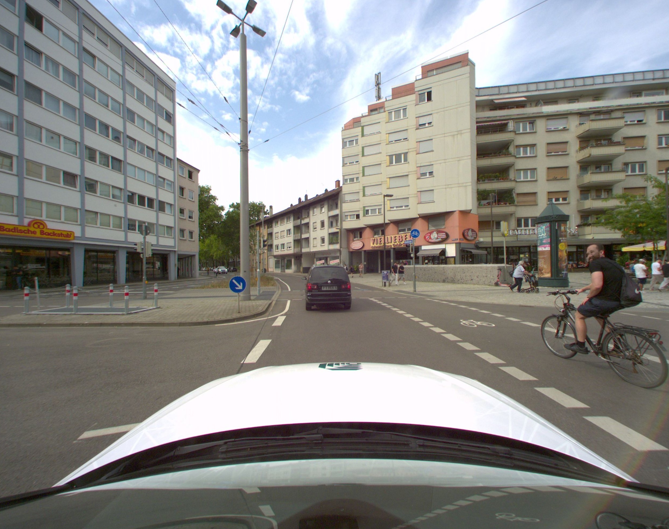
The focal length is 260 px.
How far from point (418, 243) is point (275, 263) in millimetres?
38631

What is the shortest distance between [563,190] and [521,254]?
8435 millimetres

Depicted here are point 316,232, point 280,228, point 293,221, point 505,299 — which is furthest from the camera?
point 280,228

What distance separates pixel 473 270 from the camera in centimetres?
1903

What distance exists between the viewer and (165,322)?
803cm

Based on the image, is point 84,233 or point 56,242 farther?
point 84,233

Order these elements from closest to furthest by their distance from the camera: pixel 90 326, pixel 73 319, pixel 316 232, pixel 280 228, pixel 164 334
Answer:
pixel 164 334 < pixel 90 326 < pixel 73 319 < pixel 316 232 < pixel 280 228

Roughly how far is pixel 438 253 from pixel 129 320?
85.8ft

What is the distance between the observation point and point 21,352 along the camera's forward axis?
553cm

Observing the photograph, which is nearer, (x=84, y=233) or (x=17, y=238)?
(x=17, y=238)

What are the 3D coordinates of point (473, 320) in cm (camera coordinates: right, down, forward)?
(405, 160, 753)

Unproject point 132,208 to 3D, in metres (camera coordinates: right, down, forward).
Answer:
(-20.99, -5.76, 27.16)

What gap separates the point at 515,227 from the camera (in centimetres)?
2966

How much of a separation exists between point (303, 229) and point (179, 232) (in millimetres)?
22004

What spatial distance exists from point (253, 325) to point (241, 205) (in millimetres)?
7387

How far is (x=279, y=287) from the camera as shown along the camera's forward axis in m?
20.4

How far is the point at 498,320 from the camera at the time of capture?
7400 millimetres

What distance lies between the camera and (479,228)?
105 ft

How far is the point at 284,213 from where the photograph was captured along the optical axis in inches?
2170

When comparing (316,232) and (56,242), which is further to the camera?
(316,232)

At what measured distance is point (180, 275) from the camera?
179 ft

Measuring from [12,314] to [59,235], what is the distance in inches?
541

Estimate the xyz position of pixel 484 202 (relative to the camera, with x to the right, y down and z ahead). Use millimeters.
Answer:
(20455, -8349, 35167)
